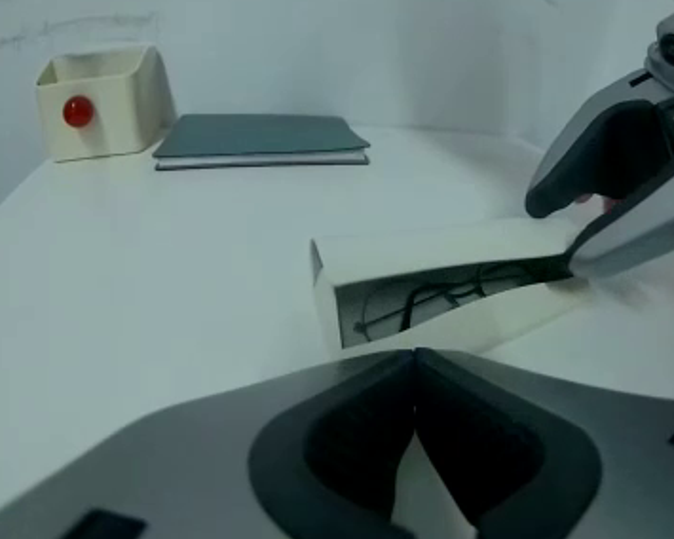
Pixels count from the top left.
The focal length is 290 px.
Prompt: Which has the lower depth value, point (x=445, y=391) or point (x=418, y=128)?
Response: point (x=445, y=391)

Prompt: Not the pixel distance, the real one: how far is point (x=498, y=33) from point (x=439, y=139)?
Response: approximately 9.8 inches

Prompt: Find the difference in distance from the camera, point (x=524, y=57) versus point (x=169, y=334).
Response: approximately 9.5 inches

